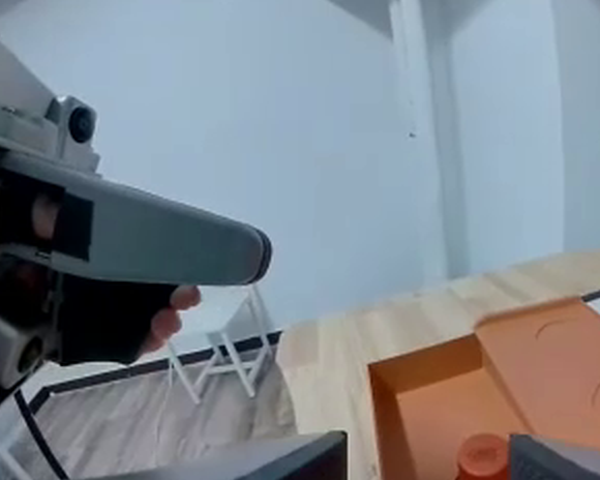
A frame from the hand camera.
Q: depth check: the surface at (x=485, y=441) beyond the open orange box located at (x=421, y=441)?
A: no
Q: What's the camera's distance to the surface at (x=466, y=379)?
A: around 30 cm
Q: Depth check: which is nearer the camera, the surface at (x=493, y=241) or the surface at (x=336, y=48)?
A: the surface at (x=493, y=241)
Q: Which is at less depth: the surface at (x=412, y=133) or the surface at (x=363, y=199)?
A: the surface at (x=412, y=133)
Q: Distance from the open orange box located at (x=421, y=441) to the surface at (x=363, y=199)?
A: around 164 cm
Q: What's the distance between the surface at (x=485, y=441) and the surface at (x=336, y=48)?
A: around 197 cm
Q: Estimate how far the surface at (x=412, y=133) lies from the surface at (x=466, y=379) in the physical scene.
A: around 128 cm
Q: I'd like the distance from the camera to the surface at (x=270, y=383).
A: around 160 cm
